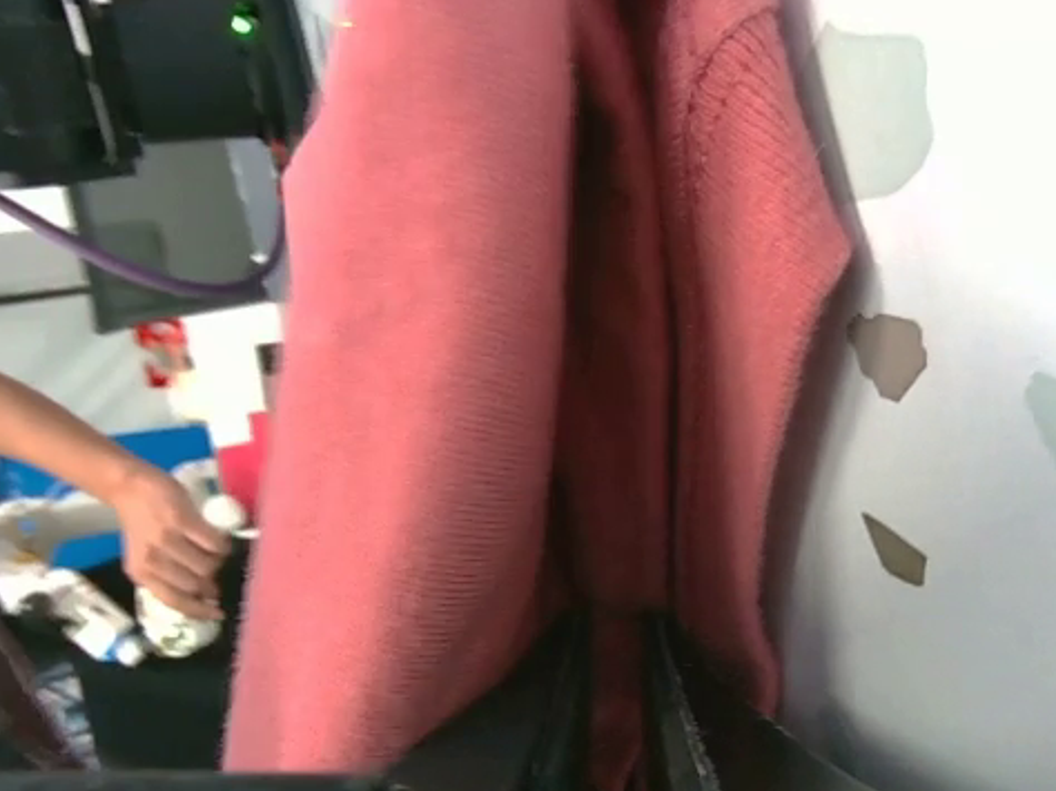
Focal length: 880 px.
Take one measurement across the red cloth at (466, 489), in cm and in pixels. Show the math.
Real size ≈ 6.0 cm
Endpoints: (268, 468), (764, 522)
Size in pixels = √((764 - 268)² + (522 - 468)²) = 499 px
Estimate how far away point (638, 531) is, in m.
0.12
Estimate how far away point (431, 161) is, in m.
0.09
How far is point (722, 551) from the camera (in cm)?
11.1
